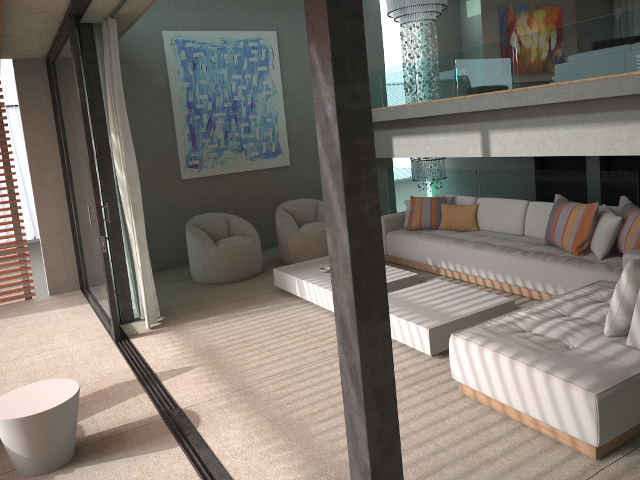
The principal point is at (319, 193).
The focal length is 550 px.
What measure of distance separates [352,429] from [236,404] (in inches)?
83.6

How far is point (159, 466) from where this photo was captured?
3056 millimetres

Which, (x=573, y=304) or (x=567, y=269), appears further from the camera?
(x=567, y=269)

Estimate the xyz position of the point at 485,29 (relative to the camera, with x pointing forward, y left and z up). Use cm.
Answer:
(991, -298, 295)

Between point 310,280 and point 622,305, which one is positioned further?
point 310,280

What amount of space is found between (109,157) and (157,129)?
7.48 ft

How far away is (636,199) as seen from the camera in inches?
229

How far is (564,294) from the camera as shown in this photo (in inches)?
155

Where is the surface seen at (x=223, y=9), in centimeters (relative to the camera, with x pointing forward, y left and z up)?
(798, 140, 266)

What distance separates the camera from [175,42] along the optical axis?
7.64 meters

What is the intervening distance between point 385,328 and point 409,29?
830cm

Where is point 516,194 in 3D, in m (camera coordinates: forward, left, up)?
(7.16, -2.55, -0.01)

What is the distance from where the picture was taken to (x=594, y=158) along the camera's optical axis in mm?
7420

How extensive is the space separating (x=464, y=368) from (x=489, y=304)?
1103 millimetres

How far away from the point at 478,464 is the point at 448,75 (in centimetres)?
527

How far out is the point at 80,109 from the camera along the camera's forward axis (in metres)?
4.86

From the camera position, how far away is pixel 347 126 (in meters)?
1.56

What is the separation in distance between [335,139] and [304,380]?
9.05 feet

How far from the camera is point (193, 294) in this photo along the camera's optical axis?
6.37m

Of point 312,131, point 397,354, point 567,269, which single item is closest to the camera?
point 397,354

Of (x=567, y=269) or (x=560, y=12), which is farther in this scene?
(x=560, y=12)

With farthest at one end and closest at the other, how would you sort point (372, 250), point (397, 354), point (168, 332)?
point (168, 332), point (397, 354), point (372, 250)

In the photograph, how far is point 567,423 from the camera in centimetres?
274
